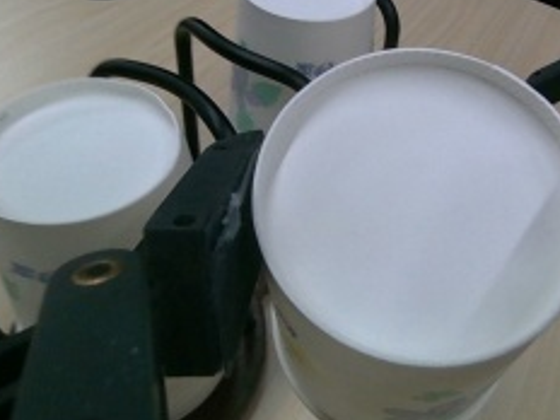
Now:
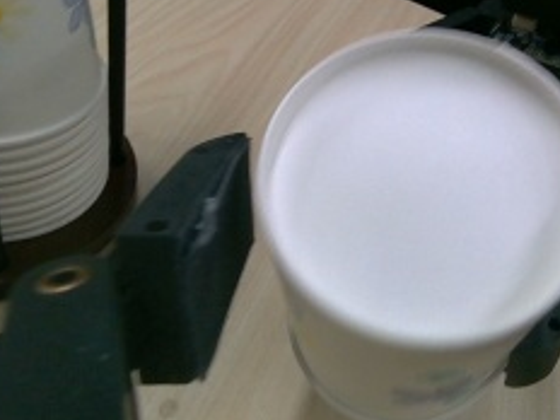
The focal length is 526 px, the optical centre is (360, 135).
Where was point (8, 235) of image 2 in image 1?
hidden
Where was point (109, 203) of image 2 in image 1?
hidden
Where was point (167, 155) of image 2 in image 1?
hidden
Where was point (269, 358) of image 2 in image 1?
hidden
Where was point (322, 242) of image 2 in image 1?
moved
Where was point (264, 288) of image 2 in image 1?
hidden
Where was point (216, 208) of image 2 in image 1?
on the gripper
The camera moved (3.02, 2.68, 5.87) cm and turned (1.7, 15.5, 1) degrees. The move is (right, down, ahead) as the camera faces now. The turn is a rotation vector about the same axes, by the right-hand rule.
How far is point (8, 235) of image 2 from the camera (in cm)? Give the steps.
Match in image 1: hidden, so can't triangulate
Estimated depth ≈ 18.8 cm
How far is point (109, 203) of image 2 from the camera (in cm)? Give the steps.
Match in image 1: hidden, so can't triangulate
Estimated depth ≈ 21.7 cm
